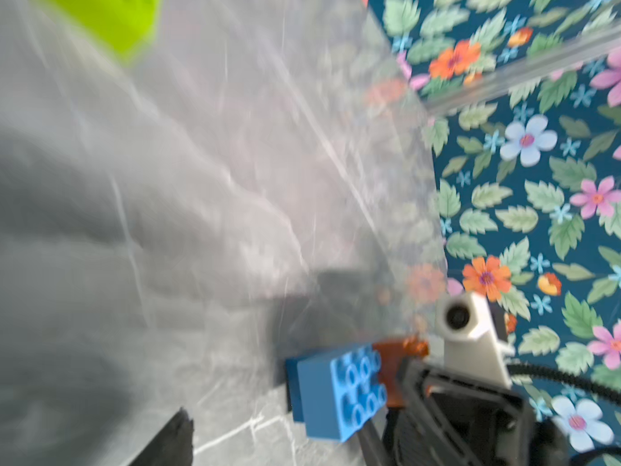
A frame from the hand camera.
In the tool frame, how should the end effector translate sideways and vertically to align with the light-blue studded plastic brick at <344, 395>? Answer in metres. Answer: right: 0.021 metres / down: 0.035 metres
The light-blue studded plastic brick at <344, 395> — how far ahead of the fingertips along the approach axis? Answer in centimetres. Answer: 3.9 centimetres
